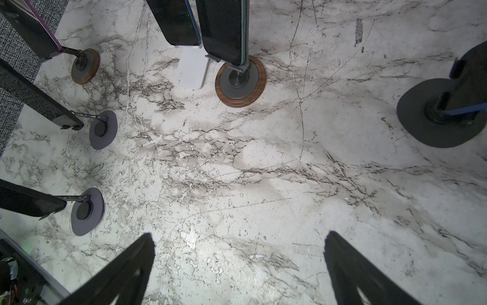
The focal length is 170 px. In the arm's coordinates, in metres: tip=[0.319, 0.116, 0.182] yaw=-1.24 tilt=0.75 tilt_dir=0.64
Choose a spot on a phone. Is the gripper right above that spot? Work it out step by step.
Phone: at (173, 13)
Spot straight below the gripper: (265, 210)
Offset right in the image ≈ -0.119 m
Offset up in the image ≈ 0.276 m
Image right, in the arm's axes = (cos(yaw), sin(yaw)) = (cos(-1.24), sin(-1.24)) = (0.325, -0.946)
Image up, in the arm's axes = (-sin(yaw), cos(yaw)) = (0.946, 0.325)
Move = offset right × image right + offset up × image up = -0.119 × (0.325, -0.946) + 0.276 × (0.946, 0.325) = (0.222, 0.202) m
Target = tip + move = (0.319, 0.116) + (0.222, 0.202) = (0.541, 0.318) m
Distance to move = √(0.222² + 0.202²) = 0.300 m
Lined up (within 0.02 m)? 0.300 ≥ 0.02, so no
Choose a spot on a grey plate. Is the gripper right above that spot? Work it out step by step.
Grey plate: at (82, 227)
Spot straight below the gripper: (265, 210)
Offset right in the image ≈ -0.376 m
Offset up in the image ≈ -0.039 m
Image right, in the arm's axes = (cos(yaw), sin(yaw)) = (cos(-1.24), sin(-1.24)) = (0.325, -0.946)
Image up, in the arm's axes = (-sin(yaw), cos(yaw)) = (0.946, 0.325)
Move = offset right × image right + offset up × image up = -0.376 × (0.325, -0.946) + (-0.039) × (0.946, 0.325) = (-0.159, 0.343) m
Target = tip + move = (0.319, 0.116) + (-0.159, 0.343) = (0.160, 0.459) m
Distance to move = √((-0.159)² + 0.343²) = 0.378 m
Lined up (within 0.02 m)? 0.378 ≥ 0.02, so no
